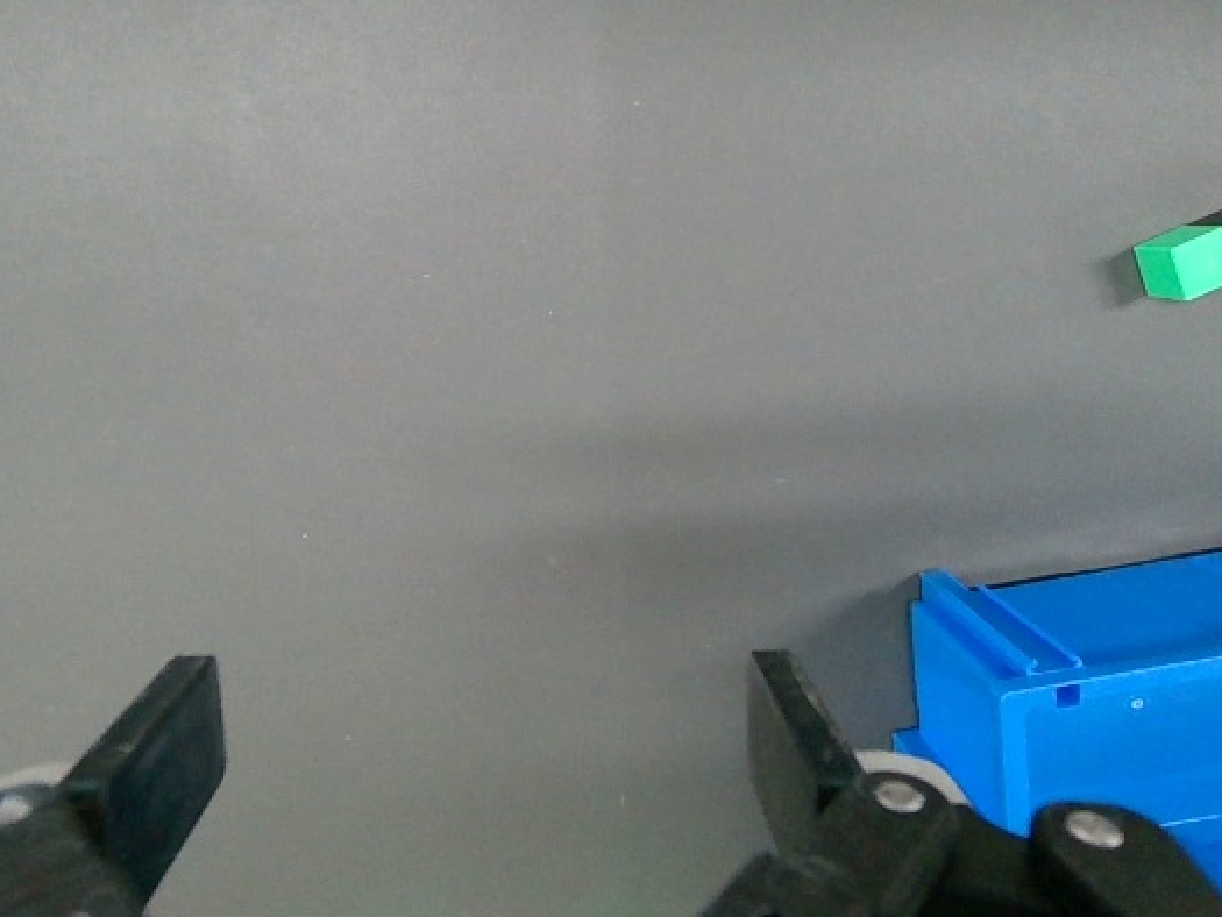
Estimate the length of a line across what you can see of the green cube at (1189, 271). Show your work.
Physical span: about 4.5 cm
Opposite edges: (1175, 228), (1198, 297)
Span in the image = sqrt((1198 - 1175)^2 + (297 - 228)^2) = 73 px
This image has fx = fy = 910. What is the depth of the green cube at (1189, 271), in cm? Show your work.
Depth = focal length * physical span / span in the image = 910 * 4.5 / 73 = 56.1 cm
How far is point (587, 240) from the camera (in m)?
0.560
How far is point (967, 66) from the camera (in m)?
0.555
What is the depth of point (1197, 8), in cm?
55.6
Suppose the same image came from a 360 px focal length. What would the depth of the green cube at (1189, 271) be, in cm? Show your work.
Depth = focal length * physical span / span in the image = 360 * 4.5 / 73 = 22.2 cm
